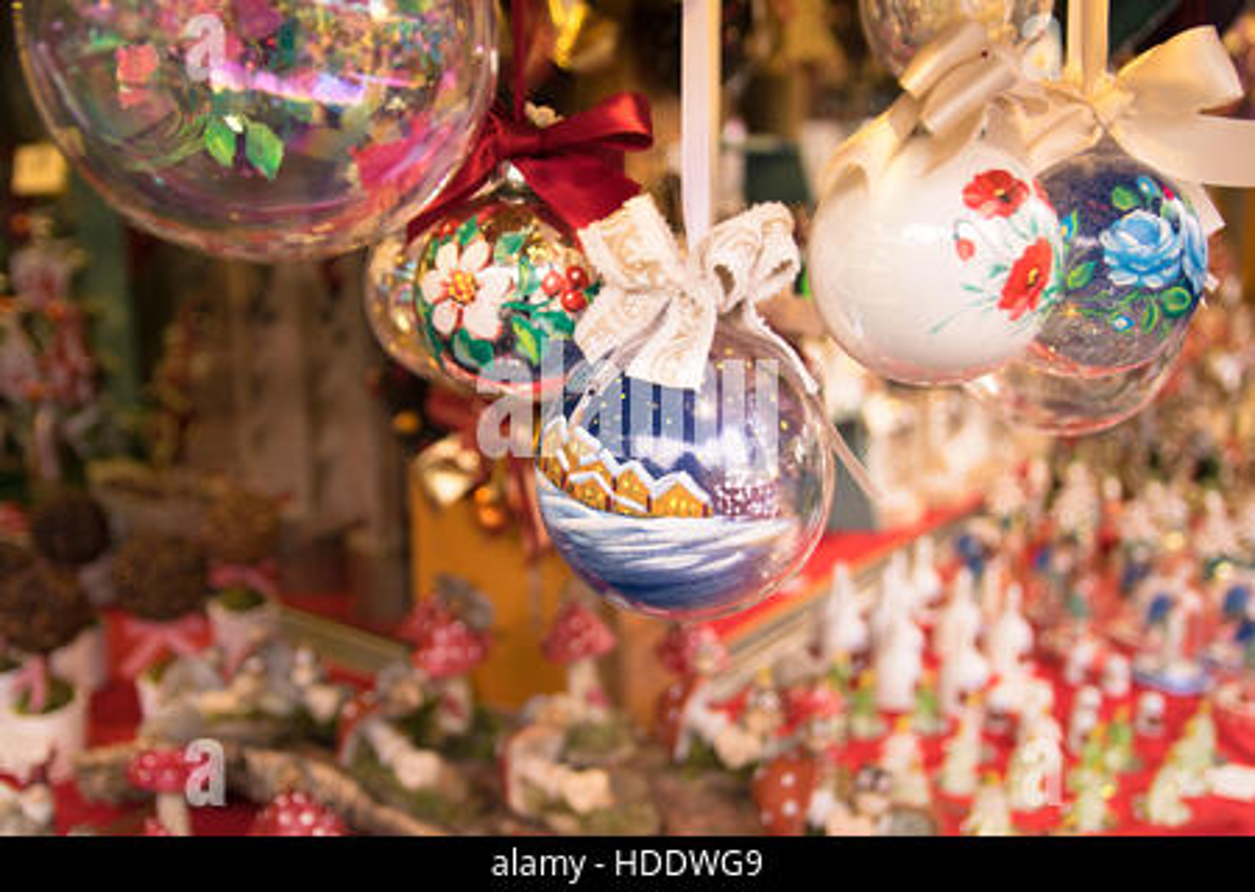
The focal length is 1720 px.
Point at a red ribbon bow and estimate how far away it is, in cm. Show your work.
Pixel: (556, 160)
Edge pixels: (411, 221), (651, 137)
Span in the image = √((651 - 411)² + (221 - 137)²) = 254 px
Real span ≈ 8.1 cm
Distance from the camera = focal length · real span / span in the image = 1720 · 8.1 / 254 = 54.9 cm
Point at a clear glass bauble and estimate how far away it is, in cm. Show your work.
Pixel: (687, 480)
Edge pixels: (542, 514), (829, 447)
Span in the image = √((829 - 542)² + (514 - 447)²) = 295 px
Real span ≈ 8.3 cm
Distance from the camera = focal length · real span / span in the image = 1720 · 8.3 / 295 = 48.4 cm
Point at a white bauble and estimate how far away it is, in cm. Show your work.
Pixel: (938, 263)
Edge pixels: (824, 316), (1052, 213)
Span in the image = √((1052 - 824)² + (316 - 213)²) = 250 px
Real span ≈ 7.0 cm
Distance from the camera = focal length · real span / span in the image = 1720 · 7.0 / 250 = 48.2 cm
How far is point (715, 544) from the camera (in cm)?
48.1
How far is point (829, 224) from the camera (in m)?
0.496
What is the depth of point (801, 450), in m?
0.489
